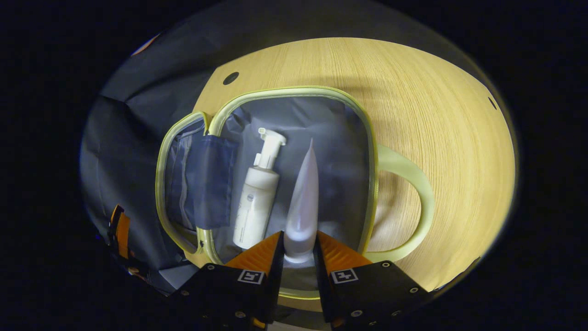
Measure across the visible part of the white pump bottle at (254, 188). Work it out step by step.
True size ≈ 4.5 cm
Opposite edges: (243, 186), (275, 193)
Size in pixels = √((275 − 243)² + (193 − 186)²) = 33 px
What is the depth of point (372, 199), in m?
0.12
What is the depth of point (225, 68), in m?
0.30
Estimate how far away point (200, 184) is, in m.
0.17
